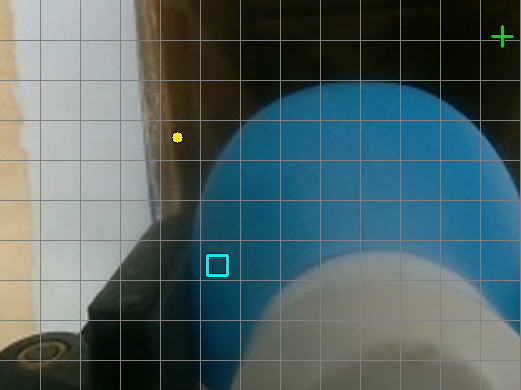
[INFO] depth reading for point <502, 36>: 16 cm
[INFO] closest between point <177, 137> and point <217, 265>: point <217, 265>
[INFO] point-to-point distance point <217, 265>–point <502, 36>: 13 cm
